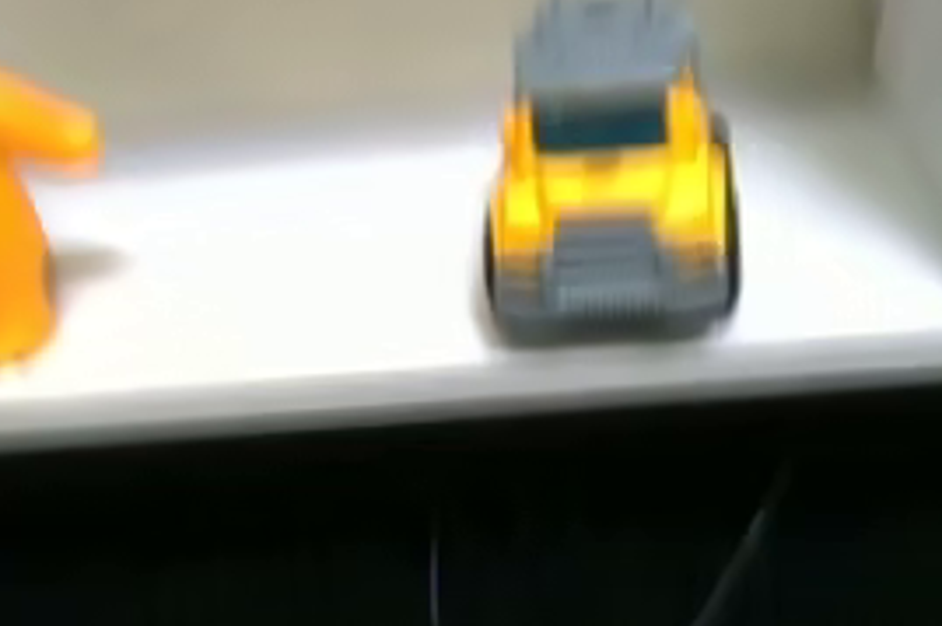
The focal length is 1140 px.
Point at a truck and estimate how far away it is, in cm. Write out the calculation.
Location: (611, 159)
Edges: (499, 159), (726, 159)
Apparent size = 726 − 499 = 227 px
Real size ≈ 5.5 cm
Depth = focal length × real size / apparent size = 1140 × 5.5 / 227 = 27.6 cm
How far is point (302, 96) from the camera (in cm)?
44.4
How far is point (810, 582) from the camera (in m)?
0.344
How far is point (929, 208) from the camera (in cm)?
32.7
